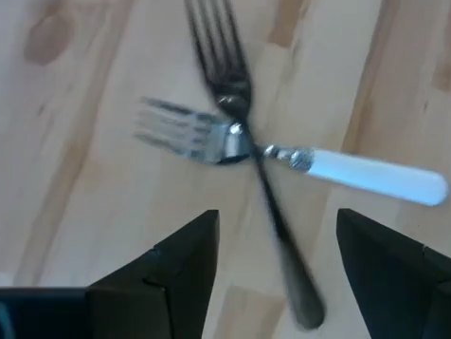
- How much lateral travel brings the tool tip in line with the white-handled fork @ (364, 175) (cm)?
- 5.2 cm right, more or less.
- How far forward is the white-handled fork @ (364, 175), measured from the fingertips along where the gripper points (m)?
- That'd be 0.064 m.
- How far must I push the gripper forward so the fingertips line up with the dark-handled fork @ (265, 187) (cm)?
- Around 5.2 cm to go.
